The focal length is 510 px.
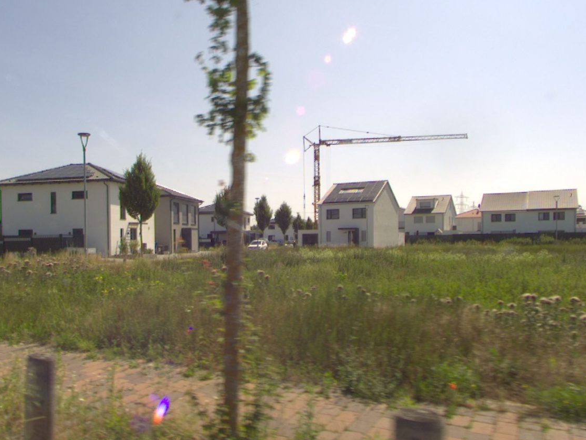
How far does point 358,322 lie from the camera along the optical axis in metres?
5.73

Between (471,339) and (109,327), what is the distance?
453 cm

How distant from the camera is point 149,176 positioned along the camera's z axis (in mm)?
26638

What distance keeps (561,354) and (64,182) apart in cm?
4108

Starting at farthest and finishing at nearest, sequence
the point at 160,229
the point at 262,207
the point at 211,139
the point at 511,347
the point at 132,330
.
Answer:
the point at 262,207, the point at 160,229, the point at 132,330, the point at 511,347, the point at 211,139

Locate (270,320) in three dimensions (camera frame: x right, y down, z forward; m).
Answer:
(-0.28, 1.16, 6.17)

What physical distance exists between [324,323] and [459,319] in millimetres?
1383

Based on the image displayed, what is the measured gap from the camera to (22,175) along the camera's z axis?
42.7 metres

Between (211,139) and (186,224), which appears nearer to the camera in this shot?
(211,139)

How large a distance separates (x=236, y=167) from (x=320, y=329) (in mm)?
3438

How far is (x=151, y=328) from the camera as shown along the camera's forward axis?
6423 mm

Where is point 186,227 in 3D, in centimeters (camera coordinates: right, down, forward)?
(-1263, 75, 5975)

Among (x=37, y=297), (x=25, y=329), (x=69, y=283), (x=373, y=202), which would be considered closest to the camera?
(x=25, y=329)

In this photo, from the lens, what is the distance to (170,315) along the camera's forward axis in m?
6.56

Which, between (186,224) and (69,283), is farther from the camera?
(186,224)

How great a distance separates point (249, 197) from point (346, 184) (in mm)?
73743

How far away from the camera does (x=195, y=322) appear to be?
638cm

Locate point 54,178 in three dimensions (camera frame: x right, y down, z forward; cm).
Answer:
(-1999, -340, 4110)

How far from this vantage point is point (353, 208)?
69689 mm

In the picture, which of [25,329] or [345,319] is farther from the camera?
[25,329]

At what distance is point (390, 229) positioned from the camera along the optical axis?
76.1m

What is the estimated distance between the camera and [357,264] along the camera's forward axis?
856 inches

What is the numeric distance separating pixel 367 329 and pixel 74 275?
22.7 ft
